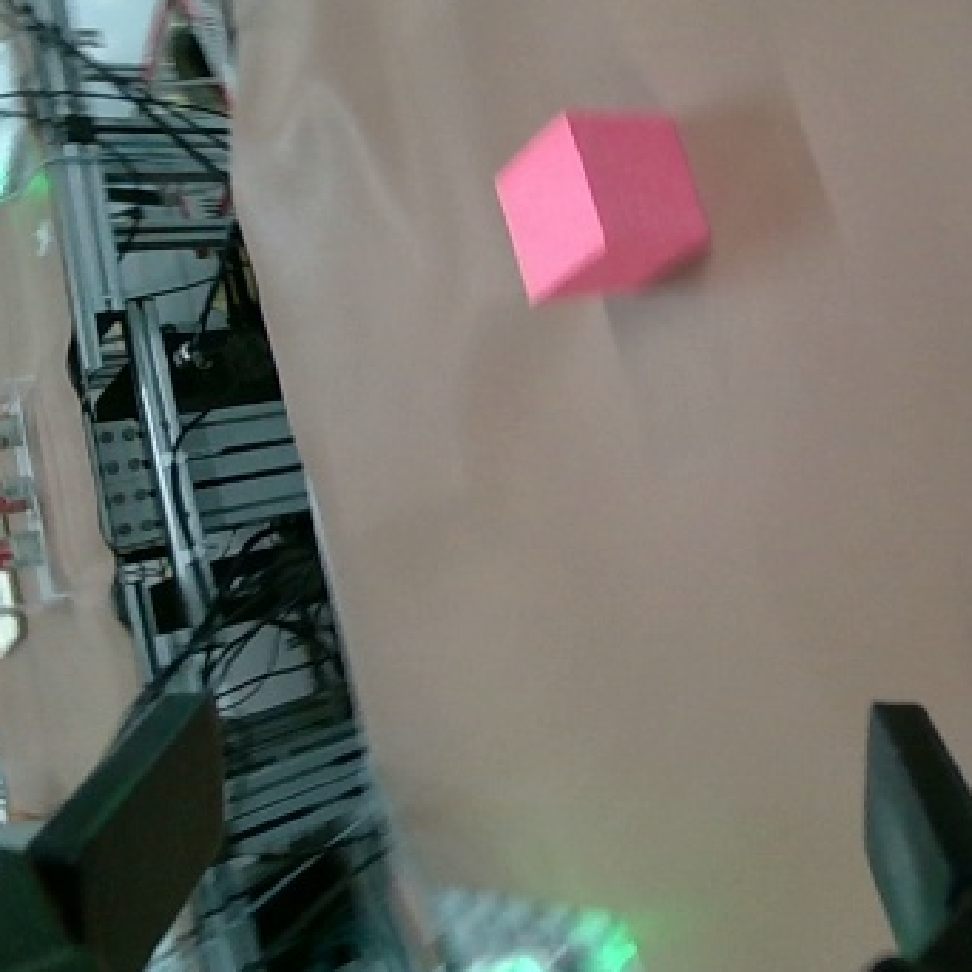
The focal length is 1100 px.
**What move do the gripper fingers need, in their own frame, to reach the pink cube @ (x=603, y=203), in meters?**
0.004 m to the right, 0.076 m up and 0.282 m forward

